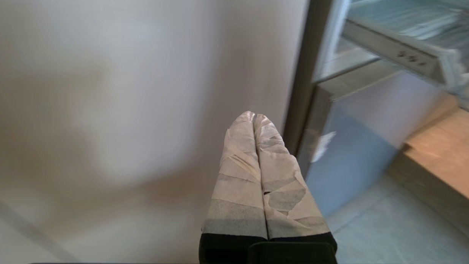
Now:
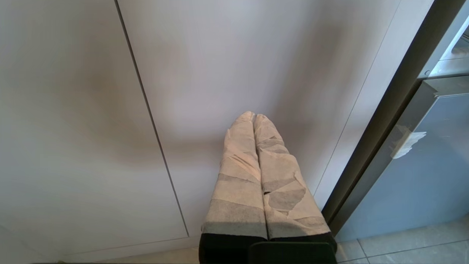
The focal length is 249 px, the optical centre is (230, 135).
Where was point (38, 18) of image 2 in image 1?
out of view
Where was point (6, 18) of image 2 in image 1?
out of view
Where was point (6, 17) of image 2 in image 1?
out of view
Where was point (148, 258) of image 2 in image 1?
out of view
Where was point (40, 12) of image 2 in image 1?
out of view
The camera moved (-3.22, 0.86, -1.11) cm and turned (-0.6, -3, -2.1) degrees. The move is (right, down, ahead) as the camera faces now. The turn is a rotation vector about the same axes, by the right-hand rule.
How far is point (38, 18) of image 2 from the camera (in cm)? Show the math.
Same point in image 1: out of view, so can't triangulate
Estimated depth ≈ 33.8 cm
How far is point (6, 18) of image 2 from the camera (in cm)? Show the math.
Same point in image 1: out of view, so can't triangulate
Estimated depth ≈ 33.1 cm
